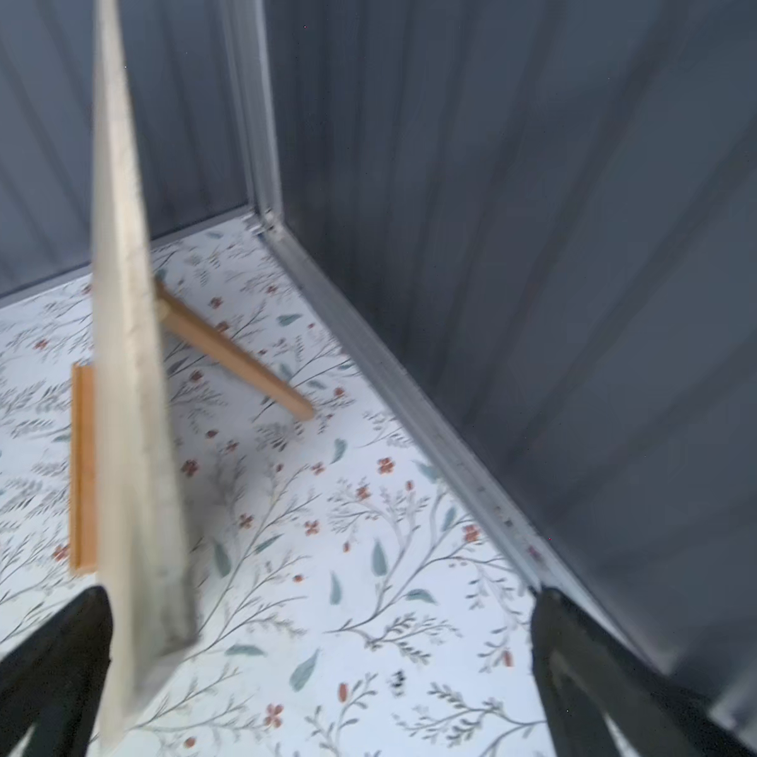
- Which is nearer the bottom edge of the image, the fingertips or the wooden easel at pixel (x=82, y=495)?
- the fingertips
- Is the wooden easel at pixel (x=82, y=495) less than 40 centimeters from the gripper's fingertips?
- yes
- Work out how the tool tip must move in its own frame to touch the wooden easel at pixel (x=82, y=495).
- 20.8 centimeters left; 15.9 centimeters down; 21.3 centimeters forward
